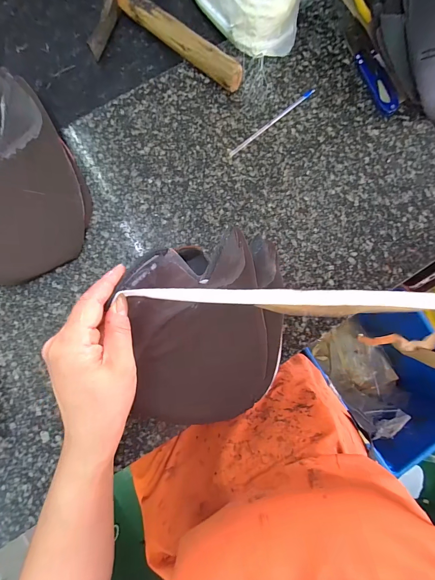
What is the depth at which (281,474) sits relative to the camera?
31.3cm

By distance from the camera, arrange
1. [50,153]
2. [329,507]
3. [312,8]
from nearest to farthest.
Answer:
[329,507]
[50,153]
[312,8]

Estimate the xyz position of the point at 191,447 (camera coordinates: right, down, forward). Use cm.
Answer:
(-3.6, 21.6, 40.5)

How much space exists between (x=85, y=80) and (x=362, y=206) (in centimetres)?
35.7

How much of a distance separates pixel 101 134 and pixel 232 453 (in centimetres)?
40.5

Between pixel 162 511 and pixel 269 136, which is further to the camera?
pixel 162 511

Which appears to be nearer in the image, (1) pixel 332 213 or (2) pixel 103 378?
(2) pixel 103 378

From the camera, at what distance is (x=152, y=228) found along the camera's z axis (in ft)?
1.061

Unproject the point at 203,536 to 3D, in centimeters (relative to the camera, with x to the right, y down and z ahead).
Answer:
(-1.2, 20.4, 24.4)

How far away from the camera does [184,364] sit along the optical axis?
295 millimetres

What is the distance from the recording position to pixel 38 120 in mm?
305

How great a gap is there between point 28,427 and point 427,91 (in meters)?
0.562

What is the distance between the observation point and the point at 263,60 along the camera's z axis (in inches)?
13.46

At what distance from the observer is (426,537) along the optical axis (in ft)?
0.668

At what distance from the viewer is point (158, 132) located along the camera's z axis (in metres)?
0.332

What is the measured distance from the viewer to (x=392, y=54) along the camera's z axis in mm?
310

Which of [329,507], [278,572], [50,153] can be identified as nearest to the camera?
[278,572]

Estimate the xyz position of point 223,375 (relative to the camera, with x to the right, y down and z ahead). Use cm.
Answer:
(0.6, 8.8, 30.5)

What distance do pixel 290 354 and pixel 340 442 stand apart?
15.5 cm

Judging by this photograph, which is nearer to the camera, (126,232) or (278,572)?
(278,572)

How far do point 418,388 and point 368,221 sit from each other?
0.650 meters

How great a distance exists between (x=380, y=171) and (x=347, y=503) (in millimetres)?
337

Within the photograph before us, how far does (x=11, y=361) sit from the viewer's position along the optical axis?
0.306m
